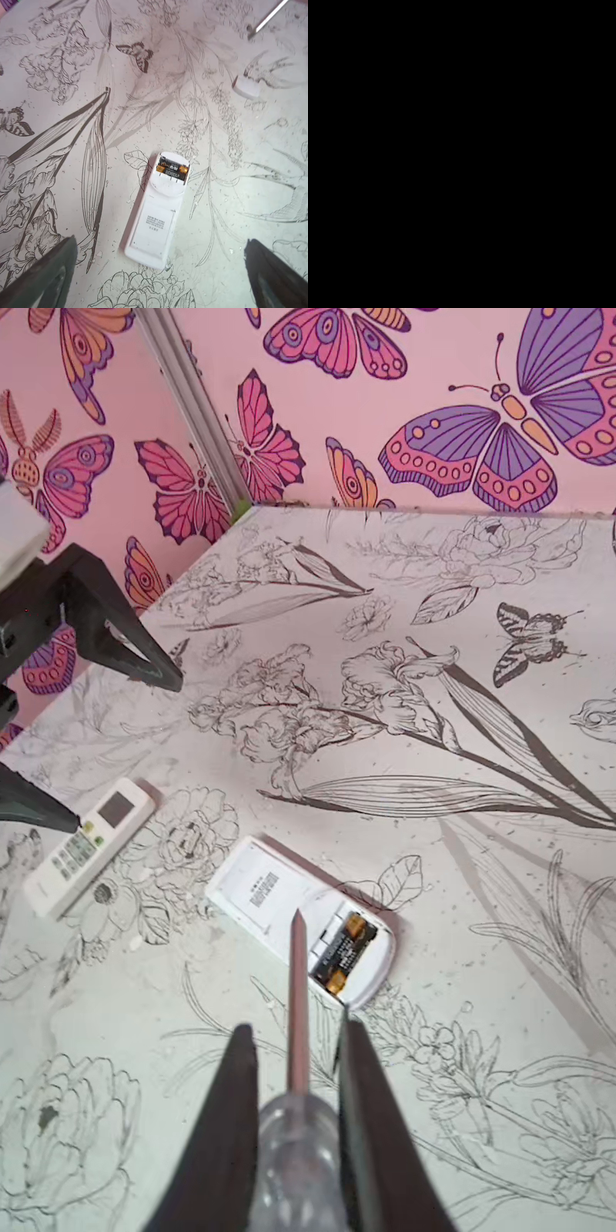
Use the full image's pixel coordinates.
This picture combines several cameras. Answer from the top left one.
(1) Which way must you shift to be aligned with the batteries at (172, 169): left or right?
Solution: right
(2) What's the fingertip-to-target distance if the target is the face-down remote control at (152, 226), in m? Roughly is fine.
Solution: 0.14
(3) Report the distance the batteries at (172, 169) lies ahead of the fingertips along the gripper's heading. Use m. Roughly is fine.
Solution: 0.16
